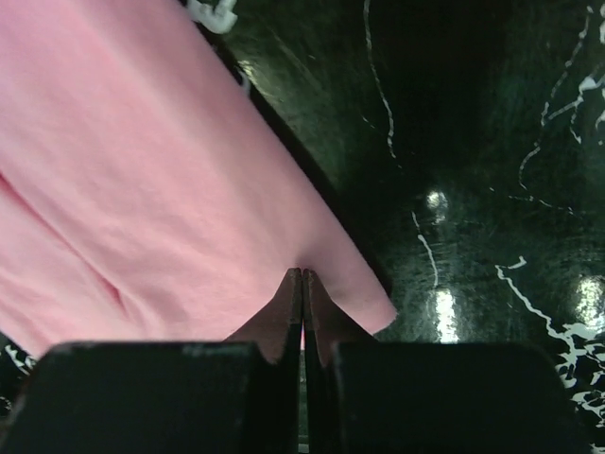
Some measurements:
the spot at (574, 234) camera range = 5.0in.
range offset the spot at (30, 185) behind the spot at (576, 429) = 5.0in.
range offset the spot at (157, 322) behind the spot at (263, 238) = 1.3in.
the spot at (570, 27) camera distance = 3.9in.
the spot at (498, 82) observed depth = 4.3in.
